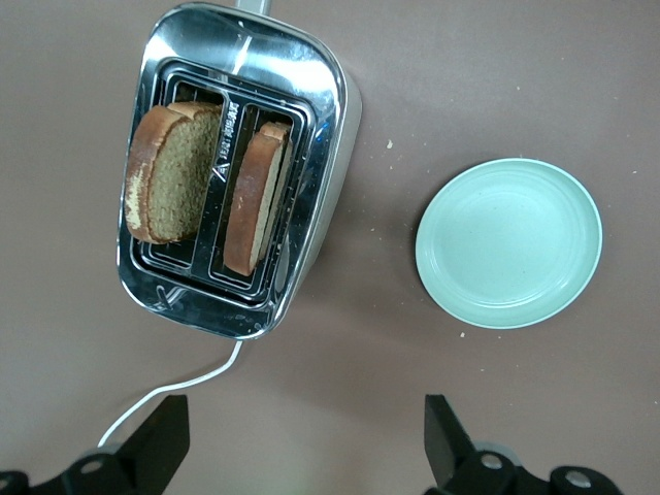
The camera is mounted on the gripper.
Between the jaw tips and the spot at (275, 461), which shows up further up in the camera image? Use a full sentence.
In the camera image, the jaw tips appear further up.
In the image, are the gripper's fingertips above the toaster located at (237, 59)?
No.
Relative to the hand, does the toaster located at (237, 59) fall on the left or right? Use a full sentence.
To center on the toaster located at (237, 59), the arm must translate left.
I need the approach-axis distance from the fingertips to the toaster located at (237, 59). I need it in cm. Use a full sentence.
Counting only the direction the gripper points, the toaster located at (237, 59) is ahead of the jaw tips by 12.1 centimeters.
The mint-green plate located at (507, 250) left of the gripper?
no
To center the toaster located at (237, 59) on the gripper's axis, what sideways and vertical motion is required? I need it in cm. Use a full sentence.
The sideways and vertical offset from the gripper's axis to the toaster located at (237, 59) is 5.5 centimeters left and 18.3 centimeters up.
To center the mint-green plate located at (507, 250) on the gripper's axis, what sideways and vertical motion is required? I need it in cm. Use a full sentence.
To center the mint-green plate located at (507, 250) on the tool axis, the gripper moves 21.2 centimeters right and 3.8 centimeters up.
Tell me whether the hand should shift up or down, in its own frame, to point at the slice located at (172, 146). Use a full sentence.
To aim directly at the slice located at (172, 146), the end effector must shift, in its own frame, up.
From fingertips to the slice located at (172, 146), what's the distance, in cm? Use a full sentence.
The gap from the gripper tips to the slice located at (172, 146) is around 19.6 centimeters.
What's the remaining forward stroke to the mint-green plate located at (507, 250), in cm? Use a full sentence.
Moving straight along its axis, the tool tip reaches the level of the mint-green plate located at (507, 250) after 30.3 centimeters.
